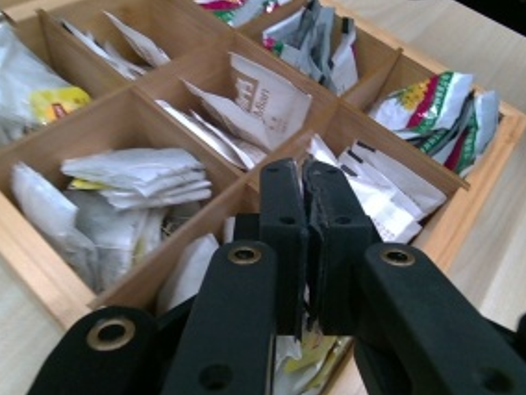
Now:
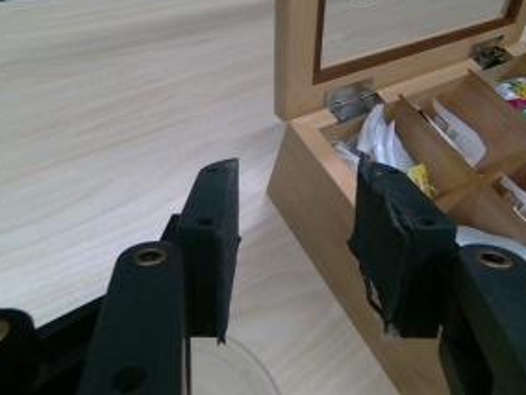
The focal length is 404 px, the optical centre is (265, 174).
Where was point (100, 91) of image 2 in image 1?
out of view
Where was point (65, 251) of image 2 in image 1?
out of view
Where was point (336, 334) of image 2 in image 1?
[10, 326]
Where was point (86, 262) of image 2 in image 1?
out of view
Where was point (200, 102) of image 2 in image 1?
out of view
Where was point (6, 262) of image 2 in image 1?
out of view
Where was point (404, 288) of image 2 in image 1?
on the gripper
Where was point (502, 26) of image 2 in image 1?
out of view
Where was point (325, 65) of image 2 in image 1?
out of view
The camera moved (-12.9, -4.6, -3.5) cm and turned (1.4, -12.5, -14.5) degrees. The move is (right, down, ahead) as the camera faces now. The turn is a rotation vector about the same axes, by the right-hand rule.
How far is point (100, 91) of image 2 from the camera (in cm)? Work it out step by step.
In image 1: out of view, so can't triangulate
Depth ≈ 31.5 cm
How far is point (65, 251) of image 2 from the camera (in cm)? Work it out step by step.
In image 1: out of view, so can't triangulate
Depth ≈ 23.8 cm
